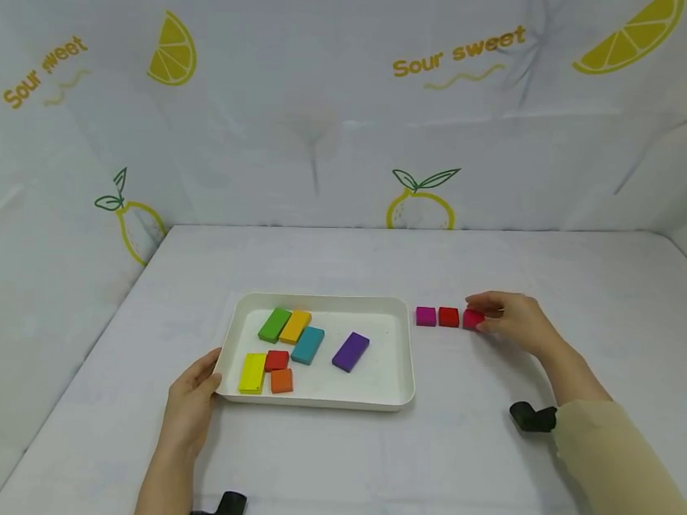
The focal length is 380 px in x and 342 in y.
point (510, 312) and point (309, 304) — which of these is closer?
point (510, 312)

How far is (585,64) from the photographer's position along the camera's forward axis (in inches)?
20.48

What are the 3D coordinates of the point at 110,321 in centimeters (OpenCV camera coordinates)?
(-39.3, 11.9, 63.7)

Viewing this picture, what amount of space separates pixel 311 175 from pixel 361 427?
1.479 feet

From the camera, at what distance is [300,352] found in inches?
22.52

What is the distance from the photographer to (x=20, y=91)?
0.489 m

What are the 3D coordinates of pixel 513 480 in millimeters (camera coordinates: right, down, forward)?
(194, 283, 462)

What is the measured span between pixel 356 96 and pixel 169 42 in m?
0.272

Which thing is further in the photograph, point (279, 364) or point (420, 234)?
point (420, 234)

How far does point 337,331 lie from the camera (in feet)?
1.972

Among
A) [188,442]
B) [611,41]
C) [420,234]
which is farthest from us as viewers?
[420,234]

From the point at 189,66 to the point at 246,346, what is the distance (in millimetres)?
465

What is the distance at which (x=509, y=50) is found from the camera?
0.496 meters

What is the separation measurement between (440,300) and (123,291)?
1.790 ft

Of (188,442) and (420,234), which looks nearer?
(188,442)

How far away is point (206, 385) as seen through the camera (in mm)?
482

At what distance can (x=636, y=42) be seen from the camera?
496mm

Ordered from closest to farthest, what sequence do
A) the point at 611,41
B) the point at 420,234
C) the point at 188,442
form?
1. the point at 188,442
2. the point at 611,41
3. the point at 420,234

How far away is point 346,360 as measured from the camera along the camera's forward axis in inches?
22.11

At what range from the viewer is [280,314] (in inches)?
24.52

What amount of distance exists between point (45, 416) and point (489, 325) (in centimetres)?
62.0

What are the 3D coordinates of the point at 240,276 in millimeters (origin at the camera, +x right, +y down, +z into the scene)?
(-190, 38, 701)

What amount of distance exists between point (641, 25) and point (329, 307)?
0.591 meters
